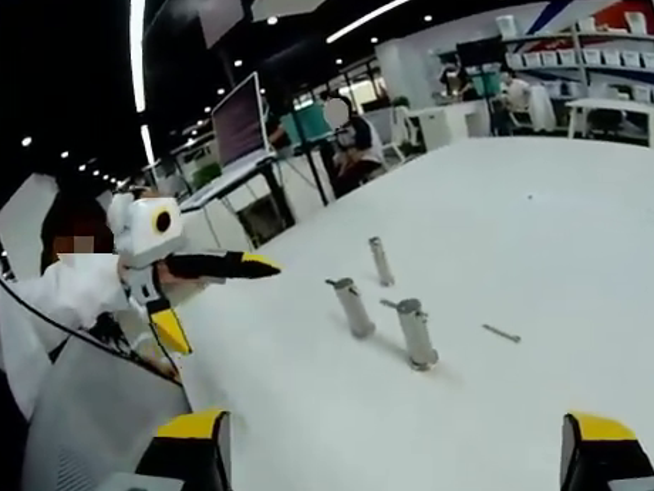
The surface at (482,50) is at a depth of 2.919 m.
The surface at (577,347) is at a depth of 0.173 m.
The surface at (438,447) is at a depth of 0.163 m.
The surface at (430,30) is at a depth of 4.459 m.
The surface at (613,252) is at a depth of 0.241 m.
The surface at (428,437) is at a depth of 0.173 m.
